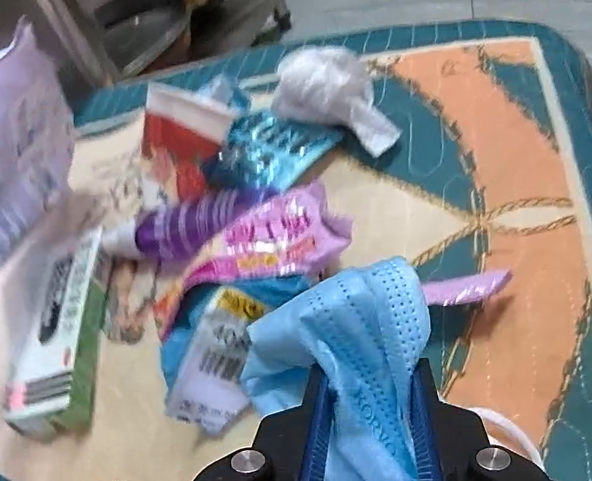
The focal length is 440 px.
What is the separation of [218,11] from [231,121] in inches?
28.71

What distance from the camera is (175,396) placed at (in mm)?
166

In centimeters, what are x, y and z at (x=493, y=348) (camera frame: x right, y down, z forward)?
(7.7, 4.3, 15.8)

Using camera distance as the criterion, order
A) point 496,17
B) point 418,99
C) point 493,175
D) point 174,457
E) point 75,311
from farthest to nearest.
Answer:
1. point 496,17
2. point 418,99
3. point 75,311
4. point 493,175
5. point 174,457

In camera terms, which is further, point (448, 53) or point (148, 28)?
point (148, 28)

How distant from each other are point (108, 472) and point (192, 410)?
71 mm

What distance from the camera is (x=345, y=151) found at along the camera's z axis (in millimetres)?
259

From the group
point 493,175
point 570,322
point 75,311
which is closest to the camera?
point 570,322

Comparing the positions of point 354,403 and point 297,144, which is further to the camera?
point 297,144

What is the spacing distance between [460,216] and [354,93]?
0.317 feet

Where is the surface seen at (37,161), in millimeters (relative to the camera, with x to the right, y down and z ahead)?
(-178, -55, 260)

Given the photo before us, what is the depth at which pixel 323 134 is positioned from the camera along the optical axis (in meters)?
0.27

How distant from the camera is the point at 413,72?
0.929ft

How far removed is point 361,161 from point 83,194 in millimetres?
245

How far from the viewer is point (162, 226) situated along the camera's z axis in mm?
235

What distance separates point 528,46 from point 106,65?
1.422 feet

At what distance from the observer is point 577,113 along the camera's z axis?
0.21 metres

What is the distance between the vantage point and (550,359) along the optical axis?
5.67 inches

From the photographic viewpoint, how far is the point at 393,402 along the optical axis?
0.12 meters

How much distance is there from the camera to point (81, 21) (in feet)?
1.32

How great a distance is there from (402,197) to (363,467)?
0.472ft

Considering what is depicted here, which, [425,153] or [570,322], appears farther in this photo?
[425,153]

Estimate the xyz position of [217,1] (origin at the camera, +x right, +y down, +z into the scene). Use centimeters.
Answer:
(-18.5, -50.3, 82.9)
